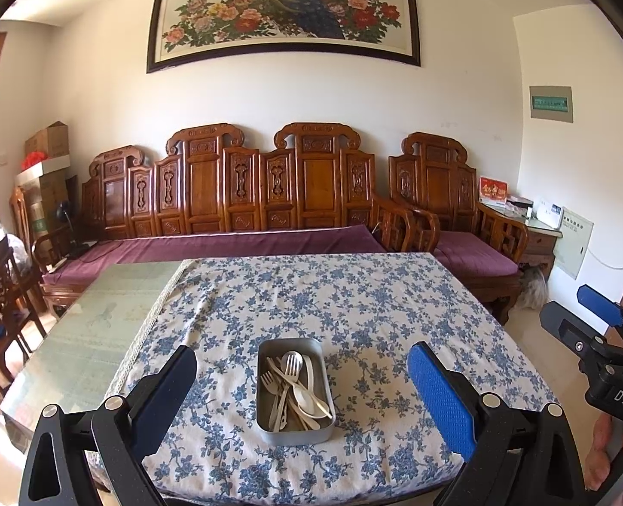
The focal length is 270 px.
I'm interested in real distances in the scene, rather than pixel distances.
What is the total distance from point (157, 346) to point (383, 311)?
23.02 inches

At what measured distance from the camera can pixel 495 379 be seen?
0.43 m

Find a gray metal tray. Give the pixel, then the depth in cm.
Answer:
[266, 414], 39.1 cm

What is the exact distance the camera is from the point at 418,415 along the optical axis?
384 mm

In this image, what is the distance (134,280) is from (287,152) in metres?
1.12

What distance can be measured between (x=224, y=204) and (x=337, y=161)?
73.1cm

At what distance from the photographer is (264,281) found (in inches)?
31.87

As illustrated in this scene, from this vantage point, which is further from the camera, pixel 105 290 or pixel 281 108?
pixel 281 108

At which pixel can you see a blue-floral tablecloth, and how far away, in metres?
[346,298], 0.735 metres

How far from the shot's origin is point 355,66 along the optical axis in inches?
53.91

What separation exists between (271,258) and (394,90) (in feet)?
4.53

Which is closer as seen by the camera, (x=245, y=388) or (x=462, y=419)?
(x=462, y=419)

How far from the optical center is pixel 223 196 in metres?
1.53

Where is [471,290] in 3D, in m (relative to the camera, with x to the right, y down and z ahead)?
(0.813, 0.176, 1.155)

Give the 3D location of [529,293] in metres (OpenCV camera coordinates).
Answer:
(1.593, 0.253, 1.418)

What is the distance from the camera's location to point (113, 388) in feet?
1.26

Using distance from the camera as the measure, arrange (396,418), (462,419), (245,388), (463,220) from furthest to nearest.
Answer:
(463,220) > (245,388) > (396,418) > (462,419)

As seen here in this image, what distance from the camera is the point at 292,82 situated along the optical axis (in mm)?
1395

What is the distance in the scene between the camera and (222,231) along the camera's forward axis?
1567 millimetres
